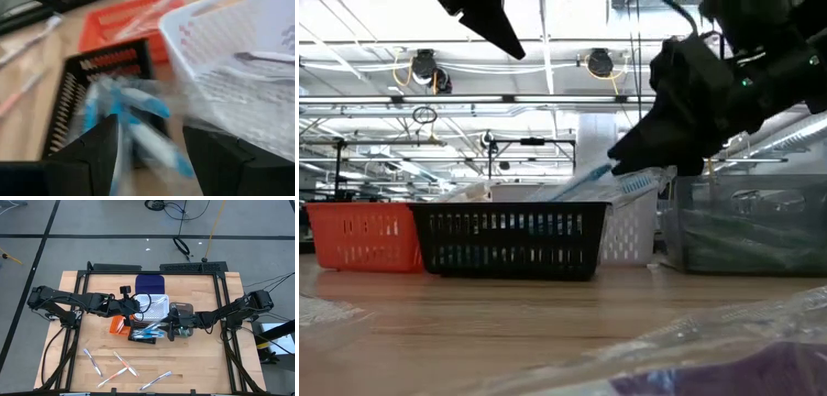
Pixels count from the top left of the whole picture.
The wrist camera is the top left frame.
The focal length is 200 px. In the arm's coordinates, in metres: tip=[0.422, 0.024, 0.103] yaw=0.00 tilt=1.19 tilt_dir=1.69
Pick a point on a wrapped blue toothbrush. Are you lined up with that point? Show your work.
Wrapped blue toothbrush: pixel (154, 104)
Spot straight below the gripper: (161, 149)
Offset right in the picture ≈ -0.001 m
Offset up in the picture ≈ 0.039 m
Picture right, in the arm's axes = (cos(yaw), sin(yaw)) = (cos(0.00), sin(0.00)) = (1.000, 0.000)
Picture up, in the arm's axes = (-sin(yaw), cos(yaw)) = (0.000, 1.000)
Move = offset right × picture right + offset up × picture up = -0.001 × (1.000, 0.000) + 0.039 × (0.000, 1.000) = (-0.001, 0.039) m
Target = tip + move = (0.422, 0.024) + (-0.001, 0.039) = (0.421, 0.063) m
Distance to move = √((-0.001)² + 0.039²) = 0.039 m
Lined up (within 0.02 m)? 0.039 ≥ 0.02, so no
